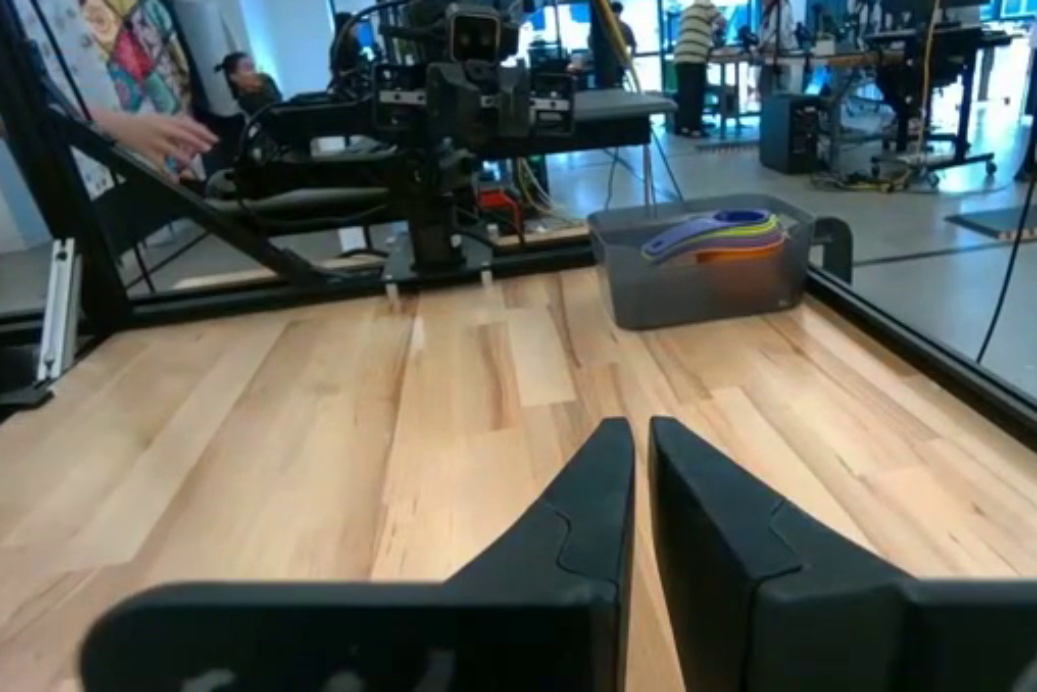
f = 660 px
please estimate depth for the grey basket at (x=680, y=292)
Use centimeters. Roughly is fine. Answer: 59 cm
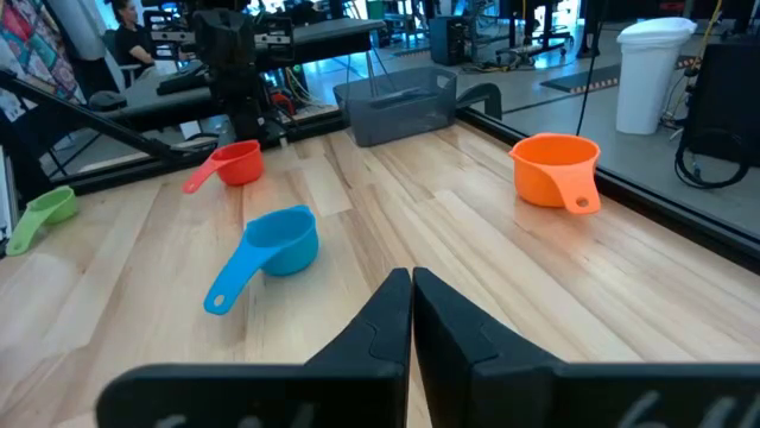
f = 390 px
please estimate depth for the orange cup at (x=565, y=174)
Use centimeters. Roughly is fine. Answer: 36 cm
